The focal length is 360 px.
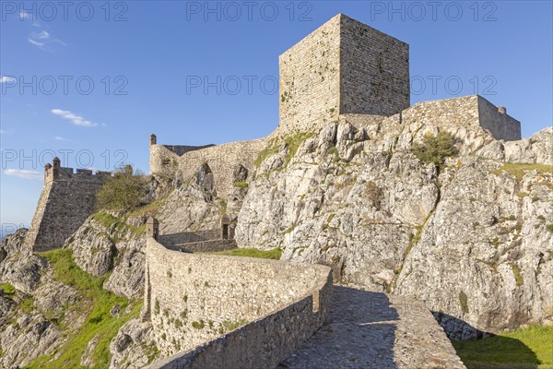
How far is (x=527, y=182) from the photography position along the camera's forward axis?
677 inches

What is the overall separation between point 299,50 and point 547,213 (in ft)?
76.8

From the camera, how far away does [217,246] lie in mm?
29734

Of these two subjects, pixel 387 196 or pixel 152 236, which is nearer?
pixel 387 196

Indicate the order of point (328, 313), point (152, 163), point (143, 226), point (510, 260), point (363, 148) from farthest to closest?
point (152, 163)
point (143, 226)
point (363, 148)
point (510, 260)
point (328, 313)

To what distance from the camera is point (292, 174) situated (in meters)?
28.1

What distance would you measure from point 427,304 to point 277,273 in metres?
8.29

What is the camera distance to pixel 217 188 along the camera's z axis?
40.6 meters

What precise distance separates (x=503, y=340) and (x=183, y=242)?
2363cm

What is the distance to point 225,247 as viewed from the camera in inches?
1187

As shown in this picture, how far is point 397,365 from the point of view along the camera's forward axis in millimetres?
8016

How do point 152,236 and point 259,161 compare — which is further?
point 259,161

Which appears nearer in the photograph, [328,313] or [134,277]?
[328,313]

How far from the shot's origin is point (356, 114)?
27.1 metres

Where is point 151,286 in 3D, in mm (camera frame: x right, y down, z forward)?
(-7791, 6354, 22500)

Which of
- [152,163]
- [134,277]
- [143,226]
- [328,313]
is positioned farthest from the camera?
[152,163]

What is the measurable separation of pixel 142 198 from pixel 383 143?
33.0 metres

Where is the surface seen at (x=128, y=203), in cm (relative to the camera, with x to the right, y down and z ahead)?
(-1843, 235, 4494)

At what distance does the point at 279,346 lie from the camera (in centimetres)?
805

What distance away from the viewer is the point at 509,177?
1780cm

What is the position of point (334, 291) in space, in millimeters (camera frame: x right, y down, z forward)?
(2441, 4511, 15281)

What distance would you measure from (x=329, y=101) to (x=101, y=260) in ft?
91.0

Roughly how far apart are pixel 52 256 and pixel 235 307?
35164mm
